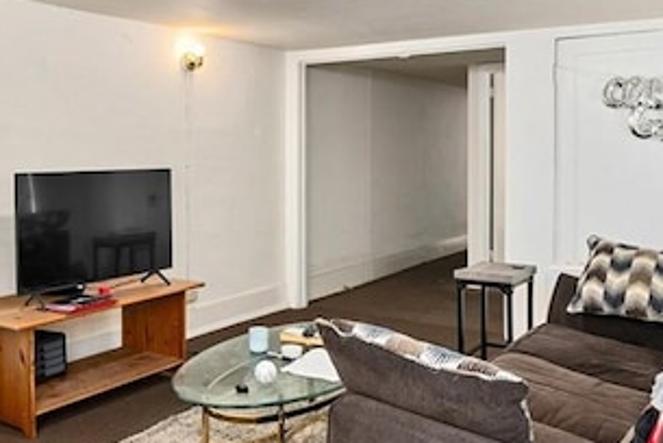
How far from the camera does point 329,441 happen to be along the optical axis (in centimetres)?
205

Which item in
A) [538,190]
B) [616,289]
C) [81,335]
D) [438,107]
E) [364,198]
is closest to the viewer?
[616,289]

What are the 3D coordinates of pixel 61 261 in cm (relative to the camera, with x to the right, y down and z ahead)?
(-141, 21, 359)

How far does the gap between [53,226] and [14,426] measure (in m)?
1.00

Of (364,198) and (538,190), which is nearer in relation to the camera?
(538,190)

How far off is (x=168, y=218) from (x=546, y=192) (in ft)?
8.51

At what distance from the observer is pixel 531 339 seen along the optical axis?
3484mm

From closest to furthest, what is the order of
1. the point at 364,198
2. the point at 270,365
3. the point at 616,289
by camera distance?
the point at 270,365 → the point at 616,289 → the point at 364,198

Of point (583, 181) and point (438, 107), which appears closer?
point (583, 181)

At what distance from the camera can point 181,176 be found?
4990 millimetres

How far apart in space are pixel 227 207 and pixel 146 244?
1418 millimetres

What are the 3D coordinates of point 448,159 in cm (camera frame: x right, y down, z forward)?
(143, -79, 904)

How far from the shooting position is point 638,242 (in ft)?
15.8

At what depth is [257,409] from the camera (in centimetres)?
267

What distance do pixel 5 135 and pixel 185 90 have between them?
1.50 m

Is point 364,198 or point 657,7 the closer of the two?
point 657,7

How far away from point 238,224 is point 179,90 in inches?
47.6

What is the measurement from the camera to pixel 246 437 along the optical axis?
3.42 meters

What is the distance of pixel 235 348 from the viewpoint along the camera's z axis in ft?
11.0

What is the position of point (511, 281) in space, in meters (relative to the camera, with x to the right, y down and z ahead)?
(1.03, 0.34, 4.30)

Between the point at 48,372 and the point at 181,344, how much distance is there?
81 cm

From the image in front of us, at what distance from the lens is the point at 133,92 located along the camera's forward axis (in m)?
4.53

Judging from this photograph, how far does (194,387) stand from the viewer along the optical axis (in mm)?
2845
